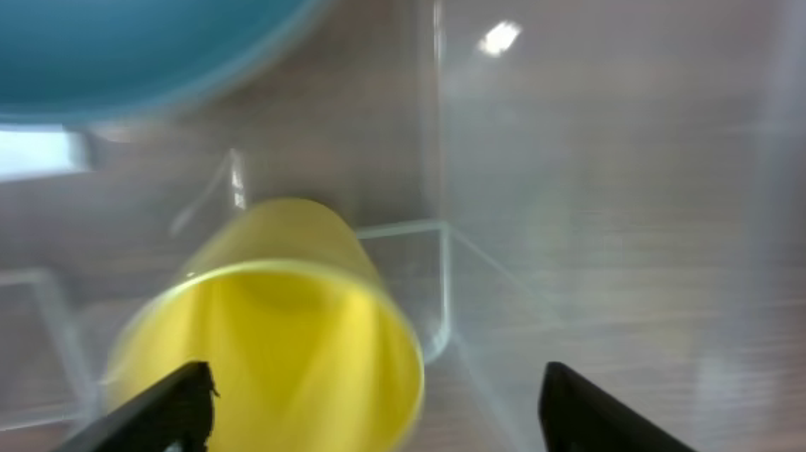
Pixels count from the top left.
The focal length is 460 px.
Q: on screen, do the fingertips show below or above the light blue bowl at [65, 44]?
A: below
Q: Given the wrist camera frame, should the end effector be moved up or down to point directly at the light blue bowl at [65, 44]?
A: up
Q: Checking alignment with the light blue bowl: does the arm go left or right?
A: left
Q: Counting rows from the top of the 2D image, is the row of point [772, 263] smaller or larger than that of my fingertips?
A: smaller
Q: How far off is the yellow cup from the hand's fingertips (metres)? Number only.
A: 0.096
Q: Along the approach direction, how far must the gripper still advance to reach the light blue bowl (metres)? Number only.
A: 0.072
